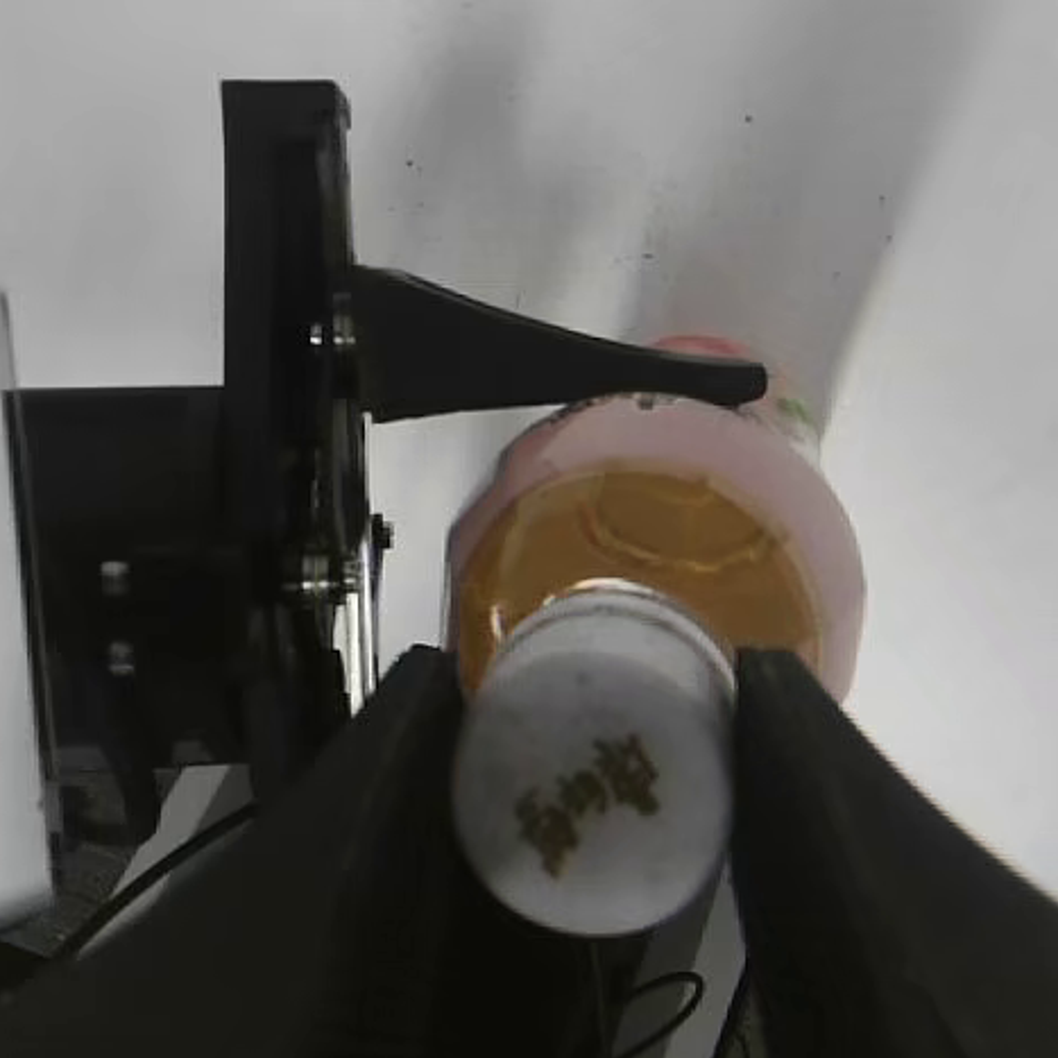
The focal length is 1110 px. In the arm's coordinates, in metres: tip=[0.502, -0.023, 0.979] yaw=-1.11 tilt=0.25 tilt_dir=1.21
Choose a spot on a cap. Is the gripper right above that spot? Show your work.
Cap: at (594, 794)
Where the gripper would land: (599, 735)
Error right in the picture ≈ 0.001 m
Error up in the picture ≈ 0.000 m
Picture right, in the arm's axes = (cos(yaw), sin(yaw)) = (cos(-1.11), sin(-1.11)) = (0.445, -0.896)
Picture up, in the arm's axes = (-sin(yaw), cos(yaw)) = (0.896, 0.445)
Move = error right × picture right + error up × picture up = 0.001 × (0.445, -0.896) + 0.000 × (0.896, 0.445) = (0.000, -0.001) m
New position = tip + move = (0.502, -0.023) + (0.000, -0.001) = (0.502, -0.024) m
Distance to move = √(0.000² + (-0.001)²) = 0.001 m
Lined up (within 0.02 m)? 0.001 < 0.02, so yes
